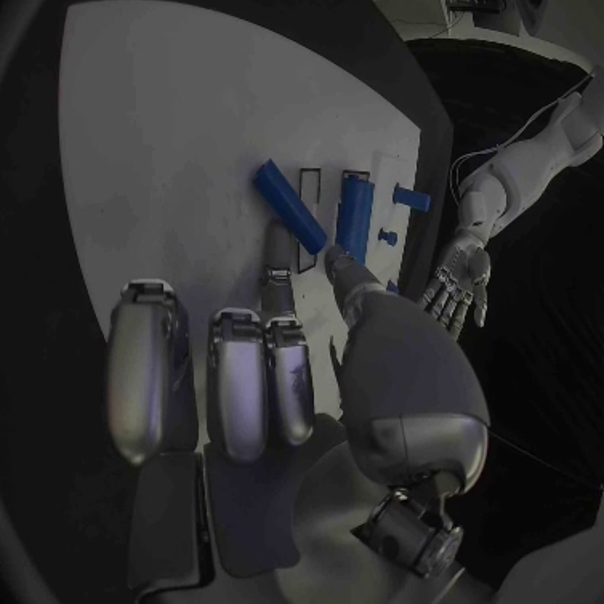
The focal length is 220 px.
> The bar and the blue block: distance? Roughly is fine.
They're about 6 cm apart.
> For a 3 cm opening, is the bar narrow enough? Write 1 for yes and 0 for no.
1
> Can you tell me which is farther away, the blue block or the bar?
The blue block is the more distant one.
